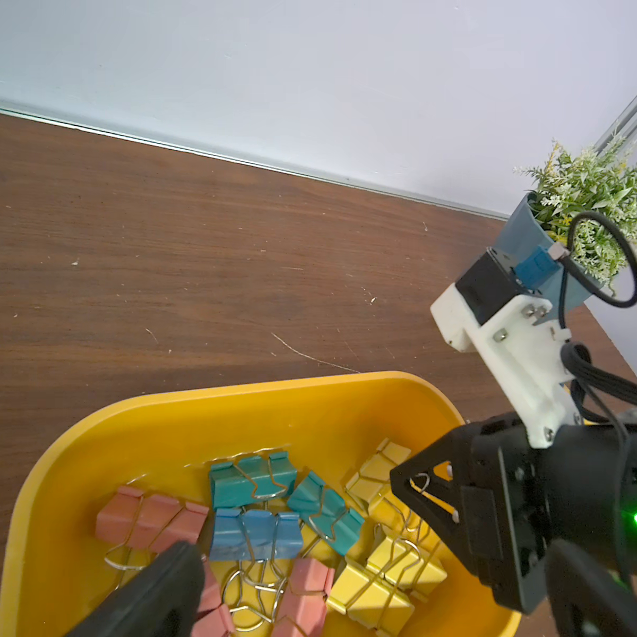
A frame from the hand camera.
Please estimate how far the plant pot near (522, 237) lies from the teal binder clip near (334, 521). A rough figure will do. Tell me briefly.
Answer:
Best guess: 335 millimetres.
From end to end, how long is the teal binder clip near (334, 521)? A rough figure will do. Tell me briefly.
Answer:
Probably 52 millimetres.
In this picture, how far from the camera is the teal binder clip near (334, 521)? A rough figure will do. Tell me briefly.
Answer:
239 millimetres, roughly.
